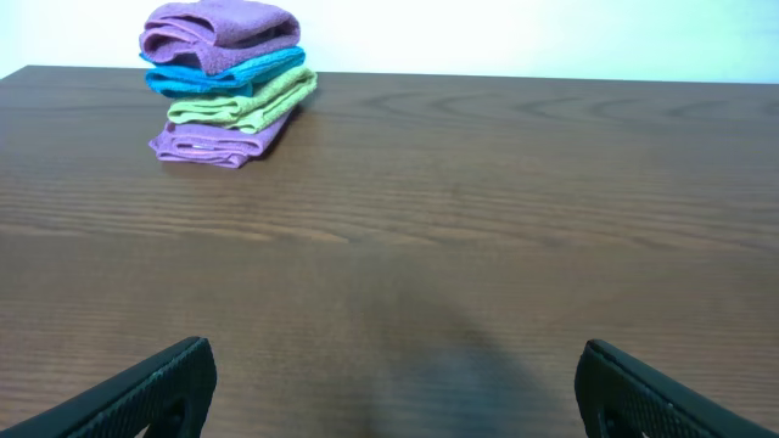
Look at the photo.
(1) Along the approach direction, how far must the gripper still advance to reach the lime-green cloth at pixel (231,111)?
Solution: Around 32.9 cm.
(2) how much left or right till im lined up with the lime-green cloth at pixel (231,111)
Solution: Left 16.1 cm.
